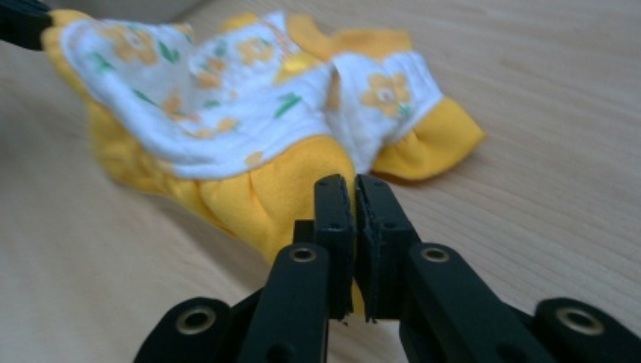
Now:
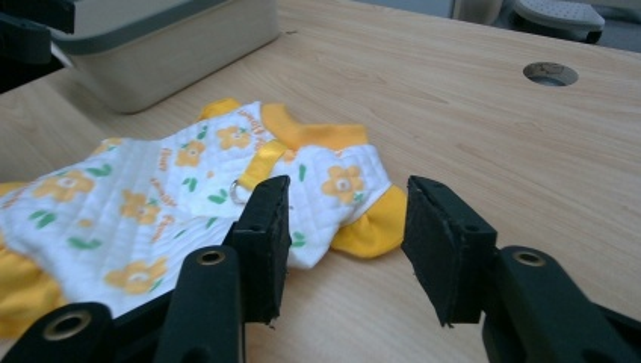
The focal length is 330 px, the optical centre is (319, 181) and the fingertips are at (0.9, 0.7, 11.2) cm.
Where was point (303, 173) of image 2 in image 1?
[337, 83]
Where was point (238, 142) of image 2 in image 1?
[261, 56]
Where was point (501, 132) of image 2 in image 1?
[557, 41]
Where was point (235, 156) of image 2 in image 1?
[258, 71]
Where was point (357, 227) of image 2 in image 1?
[403, 146]
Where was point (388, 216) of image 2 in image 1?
[441, 130]
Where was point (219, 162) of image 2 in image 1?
[242, 80]
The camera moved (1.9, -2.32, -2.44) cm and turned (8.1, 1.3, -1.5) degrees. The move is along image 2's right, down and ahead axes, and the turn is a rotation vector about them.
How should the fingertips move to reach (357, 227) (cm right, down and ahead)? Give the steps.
Match in image 1: (403, 146)
Lens distortion: small
With the camera's turn undone = (403, 146) rotated by (-8.1, -1.3, 1.5) degrees = (395, 195)
Parallax in x = 395 - 357 = 38 px
Pixels from centre = 395 - 319 = 76 px
Depth = (focal length * move right - pixels from centre * move ahead) / parallax = (330 * 1.9 - 76 * (-2.44)) / 38 = (627 - (-185.44)) / 38 = 812.44 / 38 = 21.4 cm
Right of the camera = (x - centre x) * depth / focal length = (357 - 319) * 21.4 / 330 = 2.5 cm
Down from the camera = (y - centre y) * depth / focal length = (227 - 181) * 21.4 / 330 = 3.0 cm
From the fingertips = (right, down, depth) - fingertips = (2.5, 3.0, 21.4) - (0.9, 0.7, 11.2) = (1.6, 2.3, 10.2) cm
Between the fingers? no
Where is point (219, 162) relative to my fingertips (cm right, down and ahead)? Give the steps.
Match in image 1: (242, 80)
Lens distortion: small
With the camera's turn undone = (242, 80) rotated by (-8.1, -1.3, 1.5) degrees = (239, 127)
Parallax in y = 127 - 162 = -35 px
Pixels from centre = 127 - 181 = -54 px
Depth = (focal length * move down - pixels from centre * move ahead) / parallax = (330 * (-2.32) - (-54) * (-2.44)) / (-35) = (-765.6 - 131.76) / (-35) = -897.36 / (-35) = 25.6 cm
Right of the camera = (x - centre x) * depth / focal length = (219 - 319) * 25.6 / 330 = -7.8 cm
Down from the camera = (y - centre y) * depth / focal length = (162 - 181) * 25.6 / 330 = -1.5 cm
From the fingertips = (right, down, depth) - fingertips = (-7.8, -1.5, 25.6) - (0.9, 0.7, 11.2) = (-8.7, -2.2, 14.4) cm
Between the fingers? no
